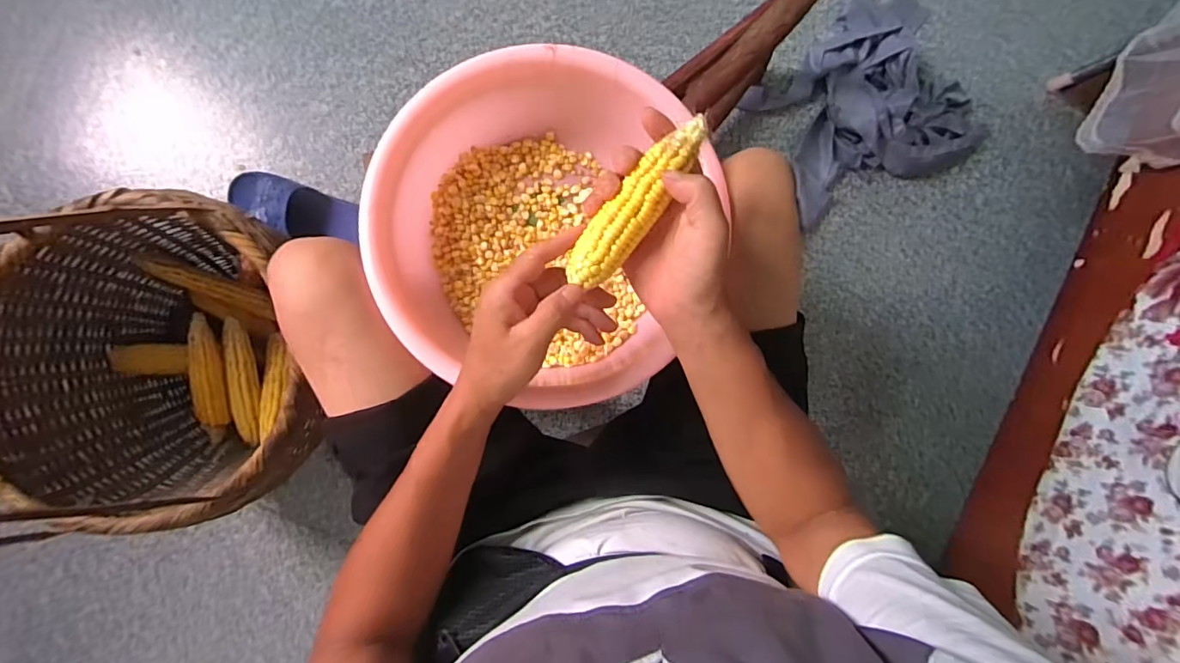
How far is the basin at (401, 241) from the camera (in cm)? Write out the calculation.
Edges: (525, 44), (525, 408)
Physical span ≈ 35.0 cm
Span in the image = 408 − 44 = 364 px
Focal length ≈ 510 px
Depth = focal length × physical span / span in the image = 510 × 35.0 / 364 = 49.0 cm
